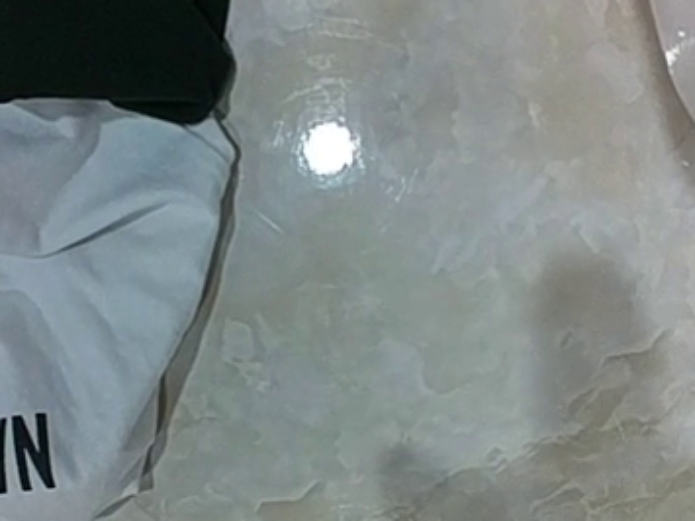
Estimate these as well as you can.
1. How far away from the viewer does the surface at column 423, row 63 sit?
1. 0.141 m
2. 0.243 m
2
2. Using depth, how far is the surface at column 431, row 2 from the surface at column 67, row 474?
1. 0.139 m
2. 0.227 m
2
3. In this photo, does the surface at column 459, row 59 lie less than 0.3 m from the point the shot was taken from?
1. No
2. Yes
2
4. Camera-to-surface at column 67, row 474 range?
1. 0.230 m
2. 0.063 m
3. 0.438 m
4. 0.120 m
1
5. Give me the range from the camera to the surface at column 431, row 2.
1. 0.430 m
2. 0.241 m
2
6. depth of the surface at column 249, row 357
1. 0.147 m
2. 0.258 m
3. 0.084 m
2
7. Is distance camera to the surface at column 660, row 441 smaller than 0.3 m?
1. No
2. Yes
2
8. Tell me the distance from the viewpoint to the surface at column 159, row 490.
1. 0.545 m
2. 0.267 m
2
